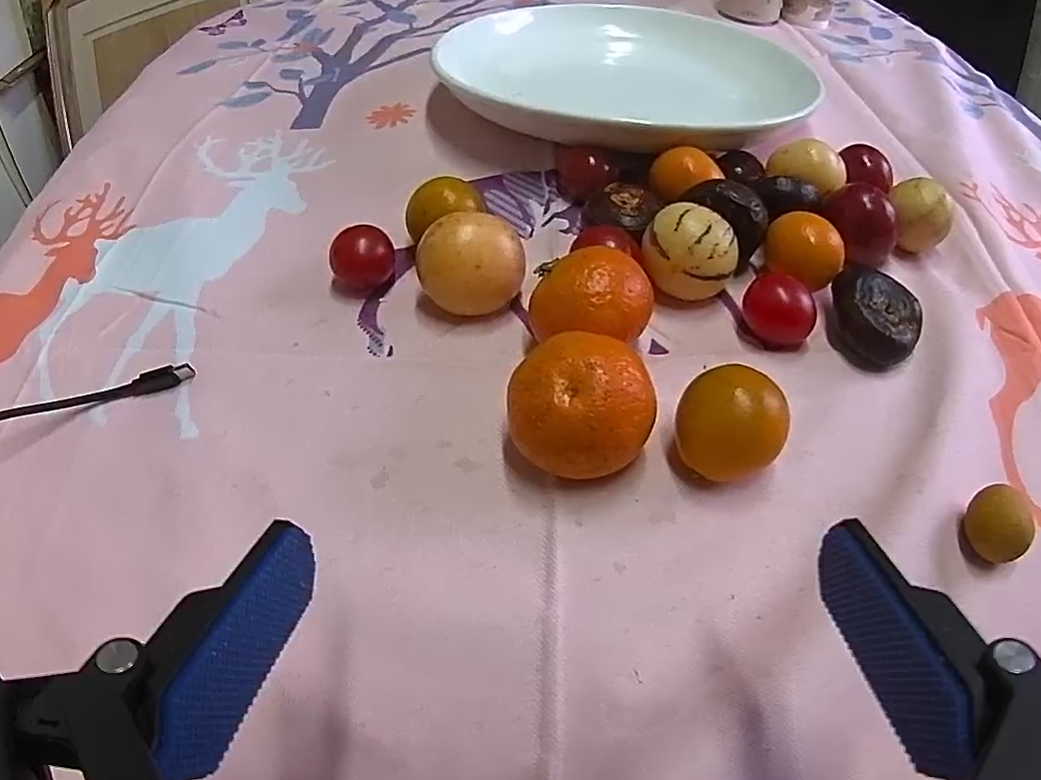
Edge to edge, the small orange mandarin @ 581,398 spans 45mm.
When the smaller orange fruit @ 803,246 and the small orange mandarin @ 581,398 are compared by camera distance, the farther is the smaller orange fruit.
